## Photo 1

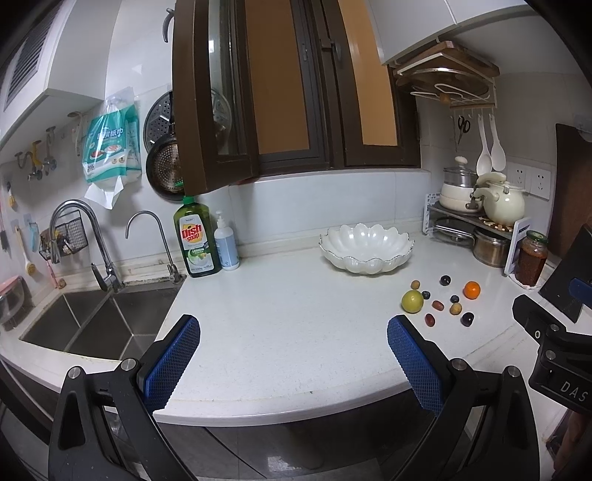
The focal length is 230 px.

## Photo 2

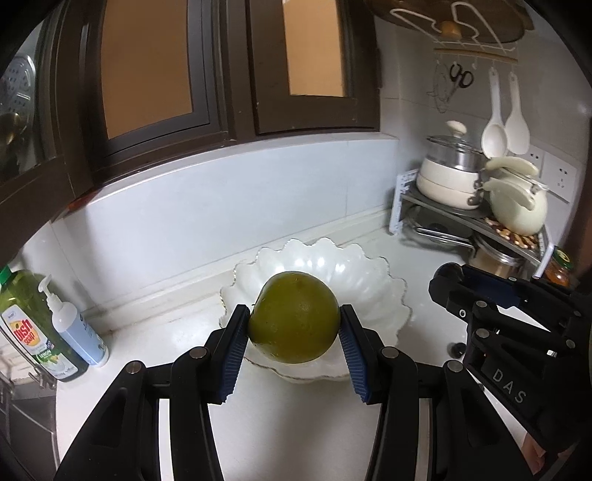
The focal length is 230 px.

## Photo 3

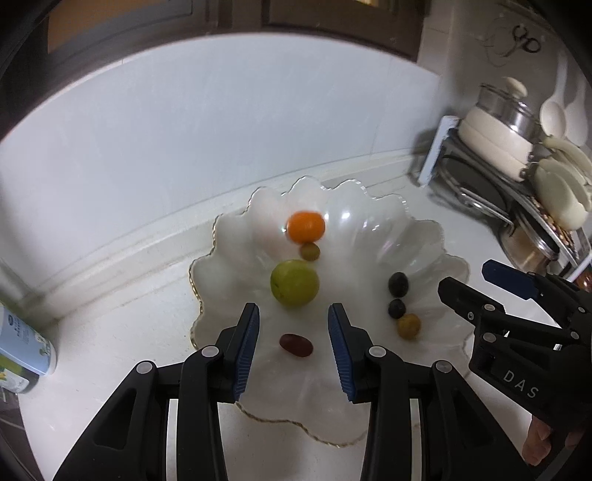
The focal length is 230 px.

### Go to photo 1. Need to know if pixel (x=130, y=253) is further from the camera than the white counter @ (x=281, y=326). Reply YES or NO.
YES

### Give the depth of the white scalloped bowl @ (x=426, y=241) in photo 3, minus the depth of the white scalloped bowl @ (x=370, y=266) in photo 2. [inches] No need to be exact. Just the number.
-6

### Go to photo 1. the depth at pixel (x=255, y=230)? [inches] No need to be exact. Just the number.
30

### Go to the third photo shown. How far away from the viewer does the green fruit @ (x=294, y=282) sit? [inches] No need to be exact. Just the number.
8

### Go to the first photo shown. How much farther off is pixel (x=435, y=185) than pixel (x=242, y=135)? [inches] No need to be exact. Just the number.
7

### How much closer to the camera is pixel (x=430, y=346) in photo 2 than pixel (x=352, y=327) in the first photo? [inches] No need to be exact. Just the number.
5

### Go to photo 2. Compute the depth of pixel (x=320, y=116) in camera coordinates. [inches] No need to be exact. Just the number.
17

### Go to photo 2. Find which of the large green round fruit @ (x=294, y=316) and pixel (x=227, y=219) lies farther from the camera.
pixel (x=227, y=219)

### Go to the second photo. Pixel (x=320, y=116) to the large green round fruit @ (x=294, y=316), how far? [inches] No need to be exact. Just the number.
19

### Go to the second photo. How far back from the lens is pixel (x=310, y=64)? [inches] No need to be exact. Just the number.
15

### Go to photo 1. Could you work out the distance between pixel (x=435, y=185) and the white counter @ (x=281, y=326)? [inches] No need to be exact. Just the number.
32

